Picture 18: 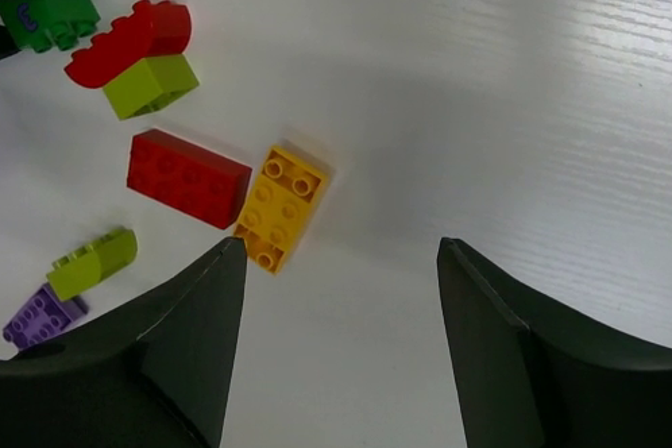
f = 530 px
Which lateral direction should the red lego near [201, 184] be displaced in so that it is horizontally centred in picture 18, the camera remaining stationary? right
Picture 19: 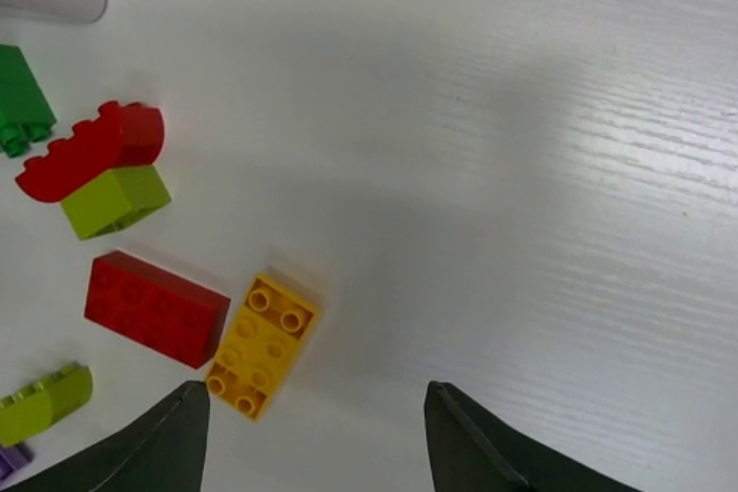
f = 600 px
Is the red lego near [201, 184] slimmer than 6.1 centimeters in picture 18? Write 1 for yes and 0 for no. 1
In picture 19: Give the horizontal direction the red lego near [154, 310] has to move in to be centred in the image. right
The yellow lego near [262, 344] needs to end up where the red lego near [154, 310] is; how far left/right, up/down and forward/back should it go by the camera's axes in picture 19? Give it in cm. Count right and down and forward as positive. (-5.0, -1.5, 1.1)
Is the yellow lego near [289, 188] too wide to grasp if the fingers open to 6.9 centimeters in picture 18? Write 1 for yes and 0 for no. 0
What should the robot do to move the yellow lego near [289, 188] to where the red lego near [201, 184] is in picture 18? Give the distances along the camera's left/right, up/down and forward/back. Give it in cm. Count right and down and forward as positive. (-4.7, -0.2, 1.4)
